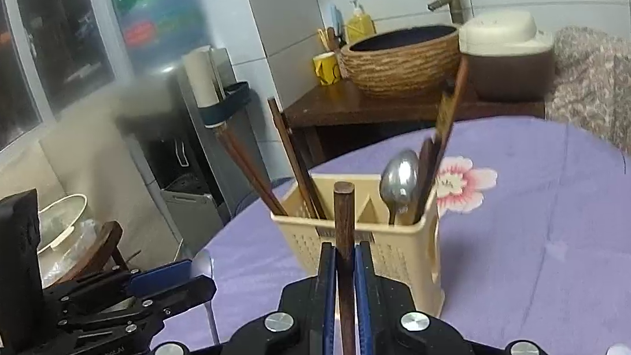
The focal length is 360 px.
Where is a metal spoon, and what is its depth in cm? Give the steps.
Pixel: (399, 176)
Opposite edges: (396, 215), (400, 152)
Size in the image = √((400 - 396)² + (215 - 152)²) = 63 px
True size ≈ 5.8 cm
Depth = focal length × true size / size in the image = 360 × 5.8 / 63 = 33.1 cm
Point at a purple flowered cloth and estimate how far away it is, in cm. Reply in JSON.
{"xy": [579, 255], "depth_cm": 34.5}
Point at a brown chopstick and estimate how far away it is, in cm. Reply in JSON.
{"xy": [344, 202], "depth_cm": 11.5}
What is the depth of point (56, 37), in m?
0.894
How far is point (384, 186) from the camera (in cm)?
32.0
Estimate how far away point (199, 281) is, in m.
0.206
